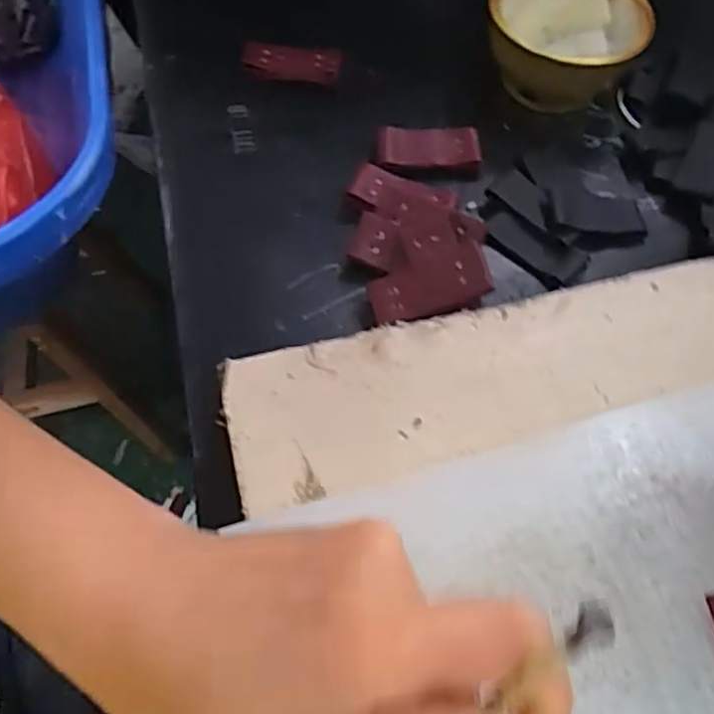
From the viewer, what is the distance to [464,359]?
0.321 m

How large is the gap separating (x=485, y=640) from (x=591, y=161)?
0.355 meters

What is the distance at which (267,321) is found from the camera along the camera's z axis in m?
0.358

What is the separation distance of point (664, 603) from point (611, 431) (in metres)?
0.070

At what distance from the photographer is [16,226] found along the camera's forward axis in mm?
416

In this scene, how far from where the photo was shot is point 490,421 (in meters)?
0.305

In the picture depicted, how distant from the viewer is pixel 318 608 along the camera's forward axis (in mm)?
158

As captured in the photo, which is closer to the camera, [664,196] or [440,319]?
[440,319]

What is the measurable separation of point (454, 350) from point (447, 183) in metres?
0.130

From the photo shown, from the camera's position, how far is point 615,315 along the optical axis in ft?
1.108

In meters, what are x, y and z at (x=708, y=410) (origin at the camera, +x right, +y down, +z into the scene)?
(0.153, 0.023, 0.286)

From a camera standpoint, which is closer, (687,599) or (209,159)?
(687,599)

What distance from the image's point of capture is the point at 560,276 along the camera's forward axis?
37.8 centimetres

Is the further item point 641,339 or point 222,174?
point 222,174

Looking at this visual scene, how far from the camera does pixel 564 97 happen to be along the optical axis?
0.431 m

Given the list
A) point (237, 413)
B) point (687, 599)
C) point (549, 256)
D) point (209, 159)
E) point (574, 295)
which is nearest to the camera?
point (687, 599)

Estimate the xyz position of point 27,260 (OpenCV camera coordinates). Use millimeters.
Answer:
(-205, -61, 433)

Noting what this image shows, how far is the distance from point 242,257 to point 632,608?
0.264 meters

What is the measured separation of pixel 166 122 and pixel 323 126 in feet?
0.334

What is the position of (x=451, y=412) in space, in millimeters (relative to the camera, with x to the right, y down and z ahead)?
(44, 25, 308)

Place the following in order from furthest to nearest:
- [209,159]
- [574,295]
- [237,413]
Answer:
[209,159]
[574,295]
[237,413]

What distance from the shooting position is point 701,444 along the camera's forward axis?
0.910ft

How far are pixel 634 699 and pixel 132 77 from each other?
5.235 feet
